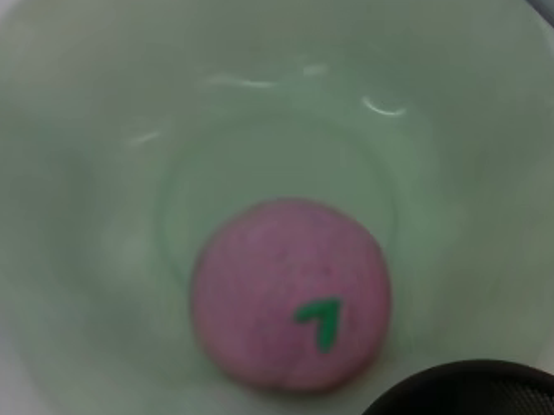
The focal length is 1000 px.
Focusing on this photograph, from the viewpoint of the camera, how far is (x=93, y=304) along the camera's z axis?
351mm

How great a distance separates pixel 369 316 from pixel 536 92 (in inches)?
4.43

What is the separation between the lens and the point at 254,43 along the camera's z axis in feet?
1.329

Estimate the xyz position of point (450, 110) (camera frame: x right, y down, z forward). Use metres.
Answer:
(0.067, -0.038, 0.388)

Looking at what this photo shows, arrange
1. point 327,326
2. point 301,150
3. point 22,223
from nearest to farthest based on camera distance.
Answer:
point 327,326 → point 22,223 → point 301,150

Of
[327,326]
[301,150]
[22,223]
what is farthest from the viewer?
[301,150]

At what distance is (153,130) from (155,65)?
0.98 inches

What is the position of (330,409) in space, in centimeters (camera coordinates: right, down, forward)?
(1.8, 6.7, 33.0)

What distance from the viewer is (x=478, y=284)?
361 millimetres

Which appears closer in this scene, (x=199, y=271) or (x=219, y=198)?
(x=199, y=271)

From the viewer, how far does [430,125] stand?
393mm

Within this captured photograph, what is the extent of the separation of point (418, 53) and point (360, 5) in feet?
0.096

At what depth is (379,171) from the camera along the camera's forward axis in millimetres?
392

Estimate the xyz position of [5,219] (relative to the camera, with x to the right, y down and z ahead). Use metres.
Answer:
(-0.089, 0.004, 0.344)

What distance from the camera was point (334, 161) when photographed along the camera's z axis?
395 mm

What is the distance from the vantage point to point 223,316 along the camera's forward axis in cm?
31.4

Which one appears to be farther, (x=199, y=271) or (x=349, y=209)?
(x=349, y=209)

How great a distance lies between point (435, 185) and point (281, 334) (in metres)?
0.109

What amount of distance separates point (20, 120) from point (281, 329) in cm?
12.5

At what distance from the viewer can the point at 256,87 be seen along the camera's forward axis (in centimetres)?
40.7

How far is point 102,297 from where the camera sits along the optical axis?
0.357 metres

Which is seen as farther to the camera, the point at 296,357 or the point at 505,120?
the point at 505,120

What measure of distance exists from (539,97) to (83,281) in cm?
17.5
